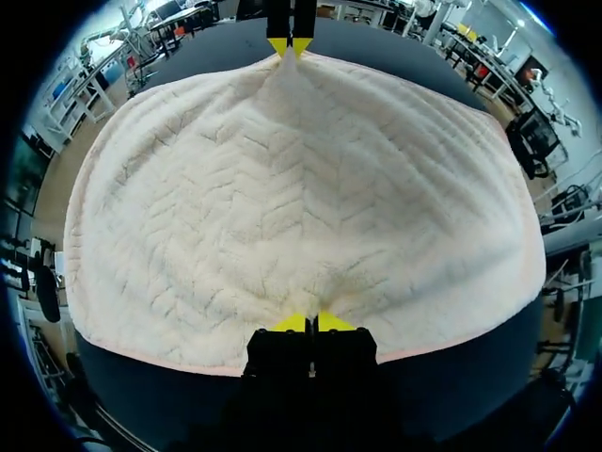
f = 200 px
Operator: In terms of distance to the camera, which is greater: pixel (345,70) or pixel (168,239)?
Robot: Pixel (345,70)
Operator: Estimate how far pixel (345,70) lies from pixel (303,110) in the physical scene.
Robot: 0.093m
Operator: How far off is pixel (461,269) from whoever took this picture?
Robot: 0.133m
